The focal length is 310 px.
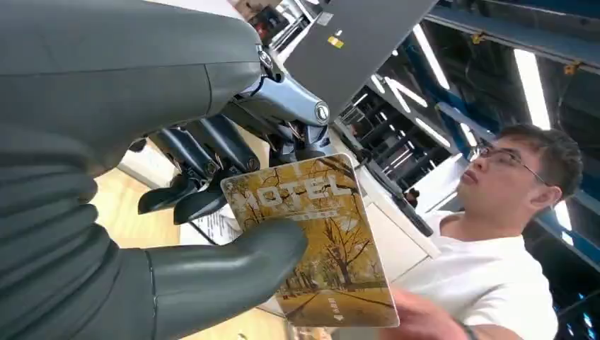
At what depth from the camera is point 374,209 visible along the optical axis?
0.421 metres

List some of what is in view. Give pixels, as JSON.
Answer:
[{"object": "hotel key card", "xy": [312, 241]}]
